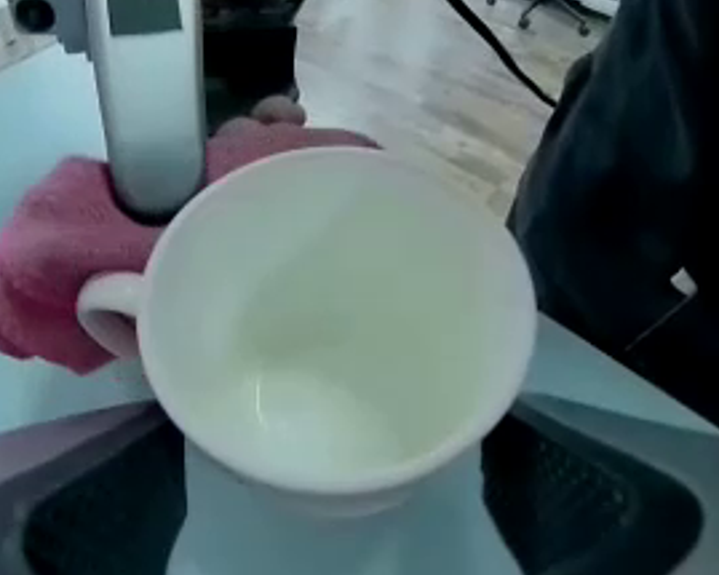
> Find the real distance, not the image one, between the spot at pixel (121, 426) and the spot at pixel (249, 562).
I'd say 9.4 cm.
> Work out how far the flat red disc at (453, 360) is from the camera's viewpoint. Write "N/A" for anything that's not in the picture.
N/A
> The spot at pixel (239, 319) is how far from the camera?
It's about 8.3 cm away.
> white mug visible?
Yes.
